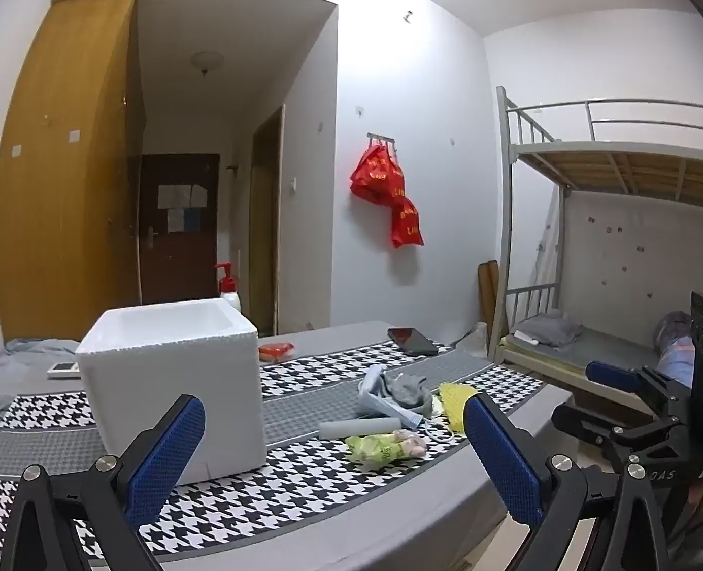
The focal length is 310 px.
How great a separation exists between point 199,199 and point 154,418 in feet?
12.876

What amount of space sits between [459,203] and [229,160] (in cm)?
298.4

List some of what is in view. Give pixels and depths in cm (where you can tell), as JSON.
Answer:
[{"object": "grey foam roll", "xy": [359, 428], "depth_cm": 36.9}, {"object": "white foam box", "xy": [173, 382], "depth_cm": 23.2}, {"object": "grey sock", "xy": [401, 388], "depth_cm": 44.1}, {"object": "yellow foam net", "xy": [455, 400]}, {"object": "blue face mask", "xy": [381, 403], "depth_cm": 39.7}, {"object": "green packet", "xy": [384, 446], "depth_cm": 30.7}]

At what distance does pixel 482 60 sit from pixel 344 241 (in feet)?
7.690

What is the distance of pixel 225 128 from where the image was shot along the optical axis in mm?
3526

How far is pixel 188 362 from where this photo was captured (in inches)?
9.38

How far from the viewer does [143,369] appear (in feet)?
0.705

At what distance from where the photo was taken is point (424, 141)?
6.259 feet

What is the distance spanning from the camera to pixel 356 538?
0.209 meters

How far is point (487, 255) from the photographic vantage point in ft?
8.054

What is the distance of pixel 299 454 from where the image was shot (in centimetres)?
32.8

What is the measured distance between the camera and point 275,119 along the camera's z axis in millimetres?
2292

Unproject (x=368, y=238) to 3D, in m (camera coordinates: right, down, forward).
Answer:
(0.099, -0.269, 1.769)

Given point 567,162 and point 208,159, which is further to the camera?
point 208,159

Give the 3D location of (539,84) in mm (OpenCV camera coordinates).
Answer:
(1580, -1690, 1849)

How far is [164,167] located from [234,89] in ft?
4.410

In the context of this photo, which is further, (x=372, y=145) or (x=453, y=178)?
(x=453, y=178)

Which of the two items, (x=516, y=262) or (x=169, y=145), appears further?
(x=169, y=145)
